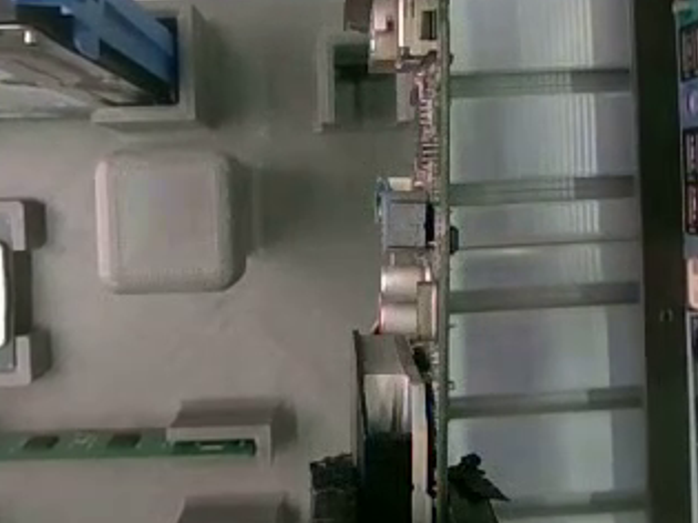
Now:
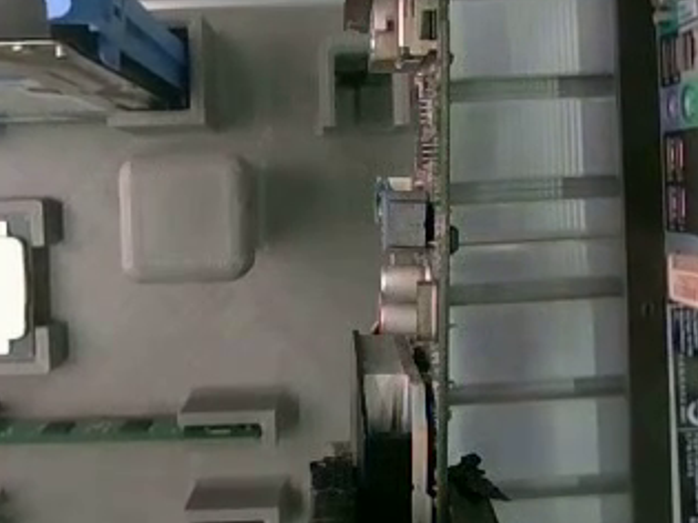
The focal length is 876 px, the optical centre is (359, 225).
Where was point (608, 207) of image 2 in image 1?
[623, 208]
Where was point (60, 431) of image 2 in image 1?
[43, 446]
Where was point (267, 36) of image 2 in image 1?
[262, 27]
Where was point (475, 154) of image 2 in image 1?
[479, 152]
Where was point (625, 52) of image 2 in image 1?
[643, 44]
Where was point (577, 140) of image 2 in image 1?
[590, 138]
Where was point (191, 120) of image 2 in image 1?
[180, 116]
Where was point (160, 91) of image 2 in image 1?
[146, 85]
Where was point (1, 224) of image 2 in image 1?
out of view
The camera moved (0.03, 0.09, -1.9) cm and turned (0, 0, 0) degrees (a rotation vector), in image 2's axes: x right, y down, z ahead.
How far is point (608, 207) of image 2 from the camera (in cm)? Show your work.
Match in image 1: (623, 208)
Lens distortion: small
Corrected for the turn = (623, 208) rotated by (0, 0, 0) degrees = (623, 208)
Shift in x = 623 - 608 = 15 px
Pixels from centre = 623 - 359 = 264 px
Depth = (focal length * move right - pixels from centre * move ahead) / shift = (876 * 0.03 - 264 * (-1.9)) / 15 = (26.28 - (-501.6)) / 15 = 527.88 / 15 = 35.2 cm
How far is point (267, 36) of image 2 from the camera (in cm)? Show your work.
Match in image 1: (262, 27)
Lens distortion: small
Corrected for the turn = (262, 27) rotated by (0, 0, 0) degrees = (262, 27)
Shift in y = 27 - 36 = -9 px, too small to triangulate
Depth ≈ 33.5 cm
